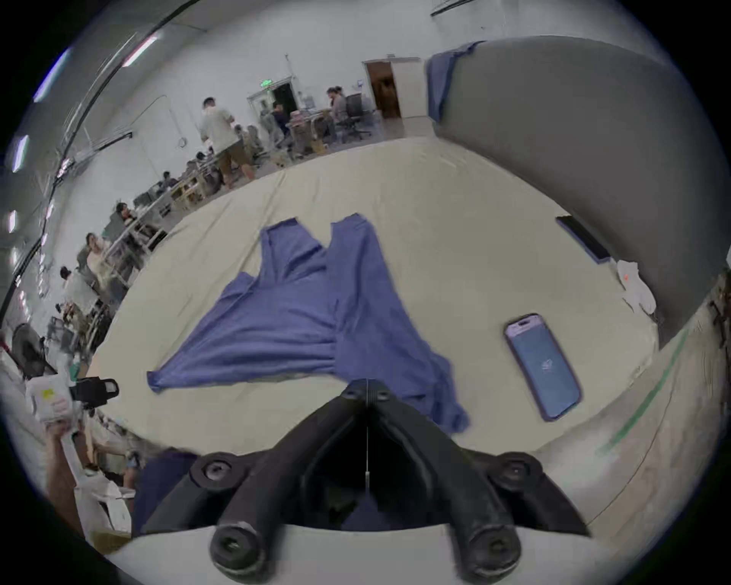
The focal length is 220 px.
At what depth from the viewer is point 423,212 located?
50.2 cm

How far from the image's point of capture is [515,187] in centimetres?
51.4

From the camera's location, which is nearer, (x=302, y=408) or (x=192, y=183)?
(x=302, y=408)

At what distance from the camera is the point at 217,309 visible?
42.9cm

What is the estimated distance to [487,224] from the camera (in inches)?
16.75

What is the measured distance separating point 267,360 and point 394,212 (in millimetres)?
444

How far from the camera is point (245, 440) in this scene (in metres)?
0.24

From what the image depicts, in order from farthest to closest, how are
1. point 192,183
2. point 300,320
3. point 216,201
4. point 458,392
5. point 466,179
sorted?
point 192,183, point 216,201, point 466,179, point 300,320, point 458,392

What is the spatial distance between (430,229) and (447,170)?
387 millimetres

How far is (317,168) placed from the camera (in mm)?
967

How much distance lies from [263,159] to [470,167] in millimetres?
5737

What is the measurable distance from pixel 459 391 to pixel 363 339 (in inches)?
5.98

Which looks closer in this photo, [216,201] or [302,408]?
[302,408]

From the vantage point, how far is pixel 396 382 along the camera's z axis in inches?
10.12

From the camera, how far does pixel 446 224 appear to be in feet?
1.48

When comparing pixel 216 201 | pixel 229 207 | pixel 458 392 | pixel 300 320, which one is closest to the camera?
pixel 458 392

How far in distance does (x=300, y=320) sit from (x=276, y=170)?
4.09 metres

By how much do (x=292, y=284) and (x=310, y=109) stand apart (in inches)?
272.46

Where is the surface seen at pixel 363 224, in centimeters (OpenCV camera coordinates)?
(-0.4, -16.0, 49.6)

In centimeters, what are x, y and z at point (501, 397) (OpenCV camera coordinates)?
(17.1, 13.2, 21.7)

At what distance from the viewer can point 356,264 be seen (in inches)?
15.88

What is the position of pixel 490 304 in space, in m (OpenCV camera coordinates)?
(0.195, 0.018, 0.303)
